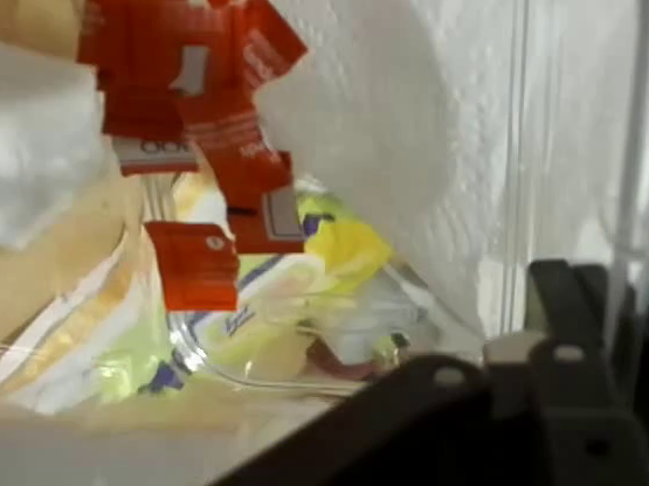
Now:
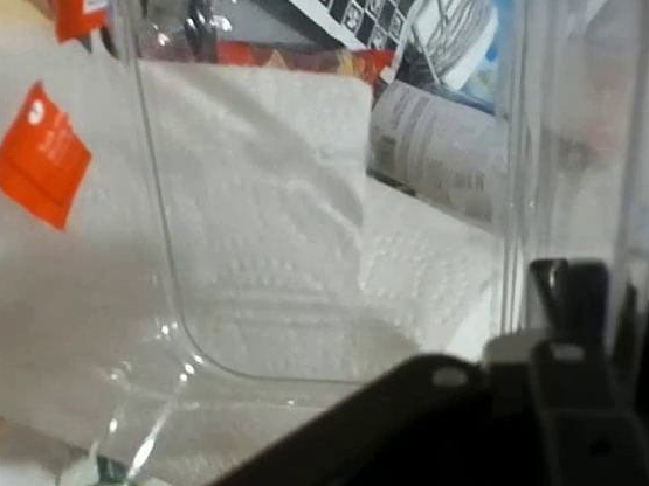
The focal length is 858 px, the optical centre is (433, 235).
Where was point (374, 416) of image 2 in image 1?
on the gripper
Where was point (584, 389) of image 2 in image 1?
on the gripper
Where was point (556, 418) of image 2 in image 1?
on the gripper
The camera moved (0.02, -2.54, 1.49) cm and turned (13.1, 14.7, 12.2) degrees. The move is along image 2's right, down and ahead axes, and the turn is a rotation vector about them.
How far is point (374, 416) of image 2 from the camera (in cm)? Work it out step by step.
In image 1: it moves with the camera, so can't triangulate
Depth ≈ 11.0 cm
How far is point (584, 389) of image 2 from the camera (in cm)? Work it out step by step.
In image 1: it moves with the camera, so can't triangulate
Depth ≈ 11.7 cm
